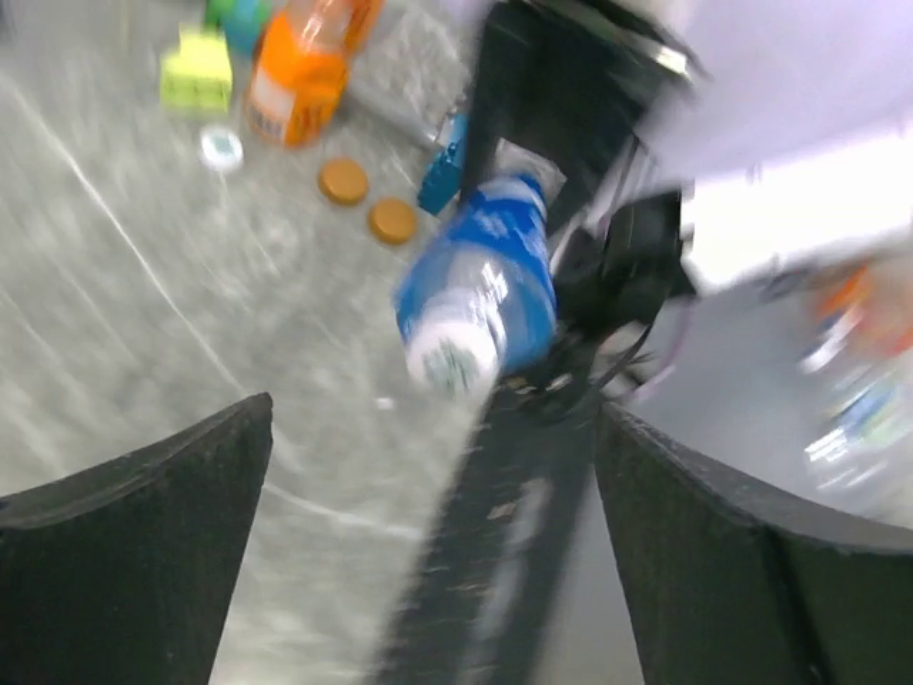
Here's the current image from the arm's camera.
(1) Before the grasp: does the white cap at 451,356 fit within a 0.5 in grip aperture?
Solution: No
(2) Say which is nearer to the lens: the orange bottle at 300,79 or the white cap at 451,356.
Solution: It looks like the white cap is nearer.
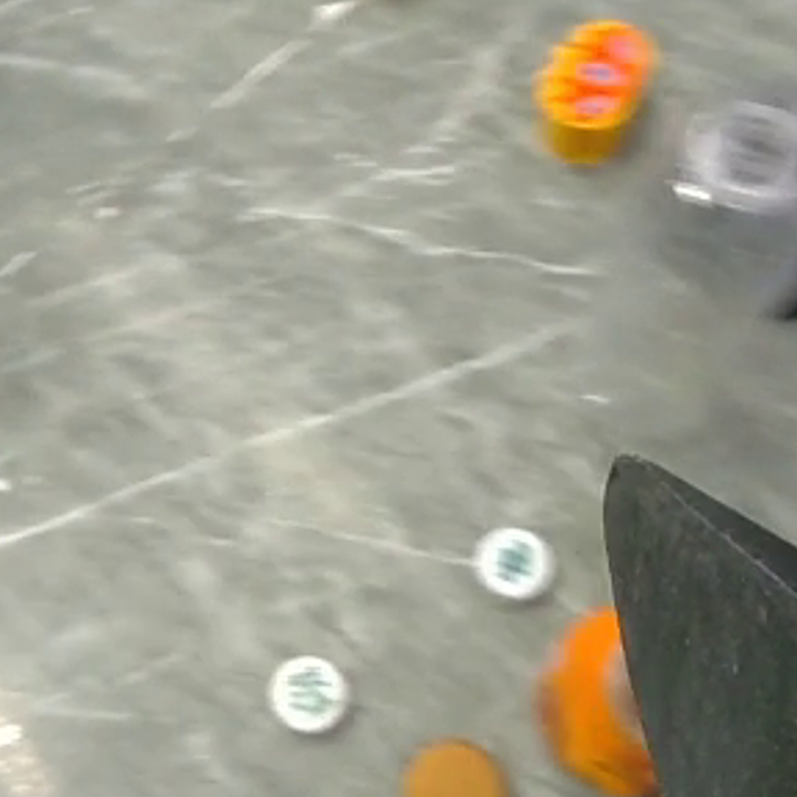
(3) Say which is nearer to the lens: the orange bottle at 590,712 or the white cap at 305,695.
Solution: It looks like the orange bottle is nearer.
